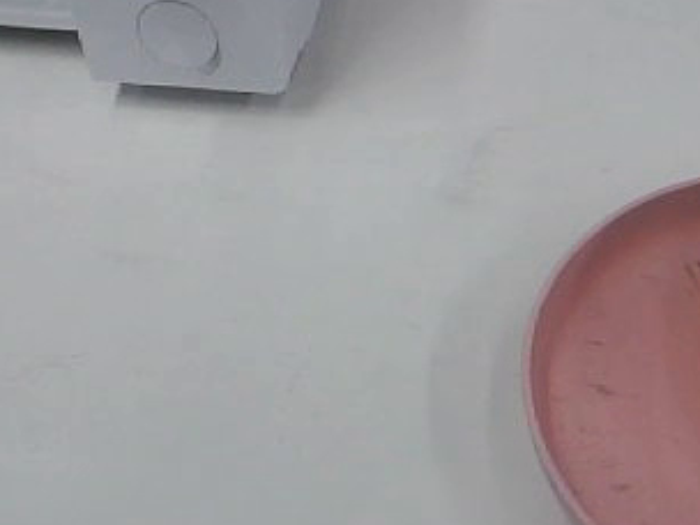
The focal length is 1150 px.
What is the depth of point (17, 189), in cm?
50.9
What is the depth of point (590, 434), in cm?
41.9
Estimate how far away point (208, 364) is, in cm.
44.6
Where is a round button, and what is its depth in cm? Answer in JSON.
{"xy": [178, 33], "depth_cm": 49.4}
